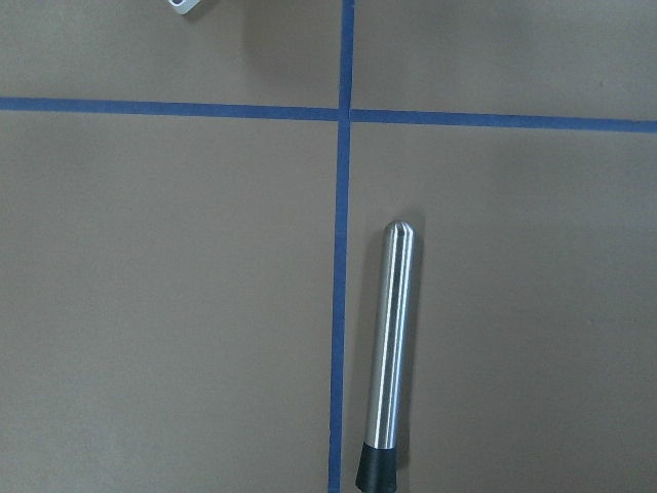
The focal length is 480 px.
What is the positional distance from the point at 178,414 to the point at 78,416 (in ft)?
0.259

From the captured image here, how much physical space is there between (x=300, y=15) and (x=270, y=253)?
0.187 metres

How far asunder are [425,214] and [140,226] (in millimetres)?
226

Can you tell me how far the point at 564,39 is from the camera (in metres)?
0.379

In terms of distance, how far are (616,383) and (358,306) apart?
0.731 ft

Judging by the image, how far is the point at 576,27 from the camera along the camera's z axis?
1.244 ft

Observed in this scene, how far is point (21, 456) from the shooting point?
1.242 ft

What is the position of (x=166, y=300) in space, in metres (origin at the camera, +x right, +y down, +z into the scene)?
(-0.128, 0.040, 0.378)

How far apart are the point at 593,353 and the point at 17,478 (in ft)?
1.562

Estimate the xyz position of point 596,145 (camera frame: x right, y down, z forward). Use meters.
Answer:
(0.216, -0.084, 0.384)

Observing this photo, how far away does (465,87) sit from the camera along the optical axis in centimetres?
37.8

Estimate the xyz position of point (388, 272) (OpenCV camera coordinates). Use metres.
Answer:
(0.046, 0.018, 0.368)

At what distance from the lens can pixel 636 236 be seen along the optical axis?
388mm

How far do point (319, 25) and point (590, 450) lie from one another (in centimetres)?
40.9

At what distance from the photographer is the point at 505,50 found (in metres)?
0.378

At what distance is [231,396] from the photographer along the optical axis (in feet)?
1.254

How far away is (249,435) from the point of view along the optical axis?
0.384 metres

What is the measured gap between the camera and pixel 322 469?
0.387 m
